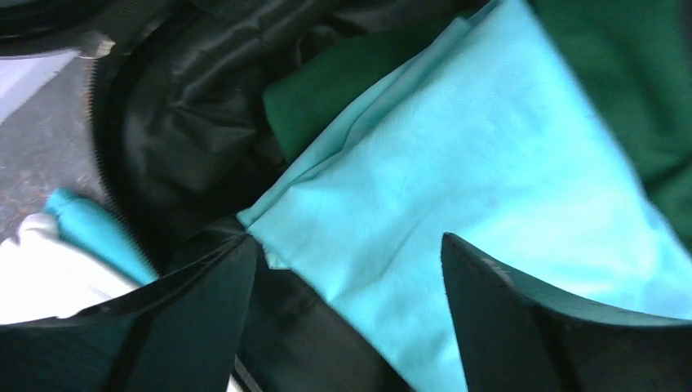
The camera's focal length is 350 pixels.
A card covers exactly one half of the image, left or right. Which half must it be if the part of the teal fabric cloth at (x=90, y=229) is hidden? Left.
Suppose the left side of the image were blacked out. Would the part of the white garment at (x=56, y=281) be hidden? Yes.
